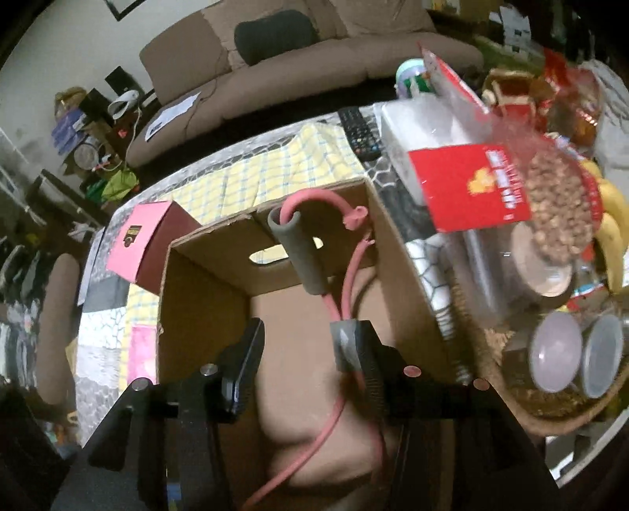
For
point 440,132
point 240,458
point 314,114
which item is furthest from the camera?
point 314,114

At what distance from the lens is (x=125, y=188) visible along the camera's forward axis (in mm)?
1118

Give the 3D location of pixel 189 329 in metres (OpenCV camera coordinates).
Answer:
(-0.109, 0.062, 0.198)

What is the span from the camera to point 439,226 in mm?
123

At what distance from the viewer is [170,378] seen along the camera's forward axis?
154 mm

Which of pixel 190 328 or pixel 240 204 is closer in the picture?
pixel 190 328

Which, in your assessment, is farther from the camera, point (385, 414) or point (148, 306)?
point (148, 306)

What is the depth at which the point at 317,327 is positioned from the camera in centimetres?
28.0

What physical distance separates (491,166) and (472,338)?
19.0 centimetres

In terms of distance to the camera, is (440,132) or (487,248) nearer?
(487,248)

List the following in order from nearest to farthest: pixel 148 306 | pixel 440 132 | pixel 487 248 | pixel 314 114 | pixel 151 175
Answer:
pixel 487 248 < pixel 440 132 < pixel 148 306 < pixel 314 114 < pixel 151 175

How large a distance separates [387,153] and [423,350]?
34.0 cm

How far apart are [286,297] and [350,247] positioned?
0.12 metres

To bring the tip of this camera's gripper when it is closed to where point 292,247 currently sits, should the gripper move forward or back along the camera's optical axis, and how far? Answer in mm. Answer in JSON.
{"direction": "forward", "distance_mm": 57}

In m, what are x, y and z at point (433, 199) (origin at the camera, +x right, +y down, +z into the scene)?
(0.074, -0.037, 0.127)

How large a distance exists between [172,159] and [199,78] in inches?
23.49

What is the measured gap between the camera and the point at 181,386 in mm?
67

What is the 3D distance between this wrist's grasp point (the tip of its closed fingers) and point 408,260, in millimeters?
69

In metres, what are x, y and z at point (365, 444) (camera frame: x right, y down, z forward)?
(0.061, 0.199, 0.204)

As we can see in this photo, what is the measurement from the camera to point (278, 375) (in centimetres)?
26.7

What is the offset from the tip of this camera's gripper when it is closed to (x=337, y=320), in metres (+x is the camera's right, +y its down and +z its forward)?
(0.029, 0.026, 0.119)

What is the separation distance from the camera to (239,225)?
19.4 cm

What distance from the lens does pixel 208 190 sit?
471 millimetres

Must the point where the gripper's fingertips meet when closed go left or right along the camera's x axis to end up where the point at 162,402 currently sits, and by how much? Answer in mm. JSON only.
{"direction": "left", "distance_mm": 51}

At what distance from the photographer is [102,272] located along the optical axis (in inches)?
19.64

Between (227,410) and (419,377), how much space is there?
0.218ft

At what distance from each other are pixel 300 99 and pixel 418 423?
1.01m
